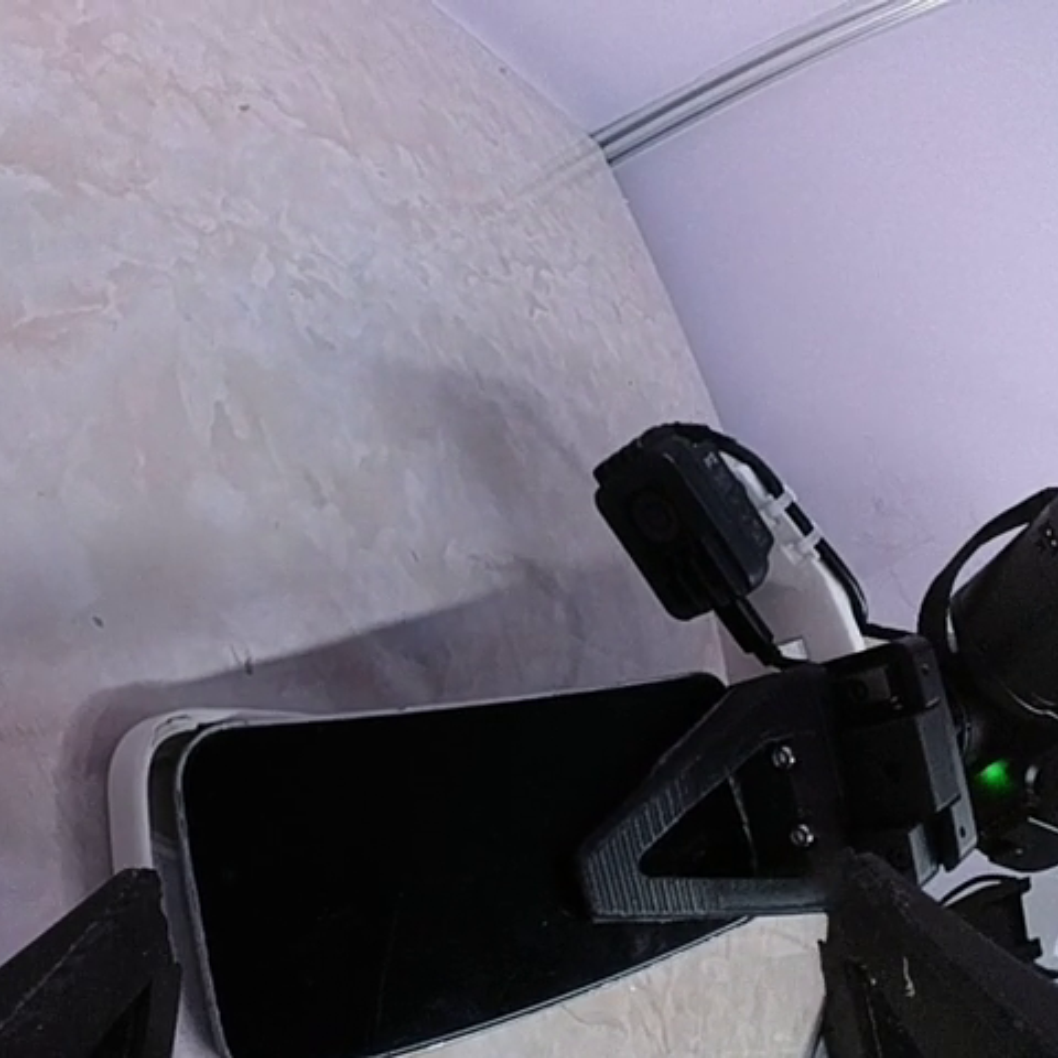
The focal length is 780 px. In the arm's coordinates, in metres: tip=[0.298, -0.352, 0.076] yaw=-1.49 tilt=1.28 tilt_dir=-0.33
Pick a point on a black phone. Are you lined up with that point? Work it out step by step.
Black phone: pixel (384, 893)
Where the gripper would land if it went straight down: (254, 929)
Error right in the image ≈ 0.023 m
Error up in the image ≈ 0.009 m
Image right, in the arm's axes = (cos(yaw), sin(yaw)) = (cos(-1.49), sin(-1.49)) = (0.081, -0.997)
Image up, in the arm's axes = (-sin(yaw), cos(yaw)) = (0.997, 0.081)
Move = error right × image right + error up × image up = 0.023 × (0.081, -0.997) + 0.009 × (0.997, 0.081) = (0.011, -0.022) m
Goal = tip + move = (0.298, -0.352) + (0.011, -0.022) = (0.309, -0.374) m
Length of the move = √(0.011² + (-0.022)²) = 0.025 m
Lined up (within 0.02 m)? 0.025 ≥ 0.02, so no
